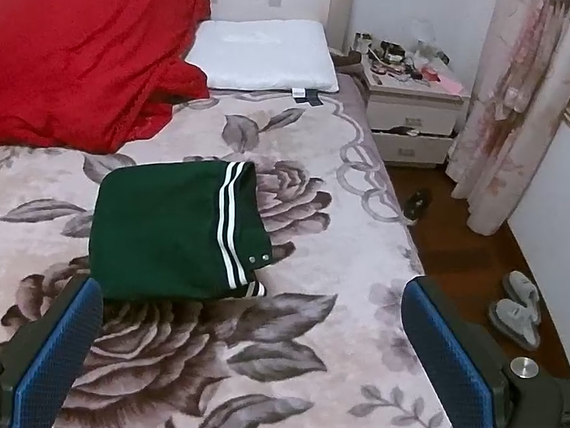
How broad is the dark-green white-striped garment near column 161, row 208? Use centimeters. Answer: 34.7 cm
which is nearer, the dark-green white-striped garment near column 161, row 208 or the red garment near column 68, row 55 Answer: The dark-green white-striped garment
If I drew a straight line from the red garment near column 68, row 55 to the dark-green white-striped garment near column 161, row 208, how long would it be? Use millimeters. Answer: 586 mm
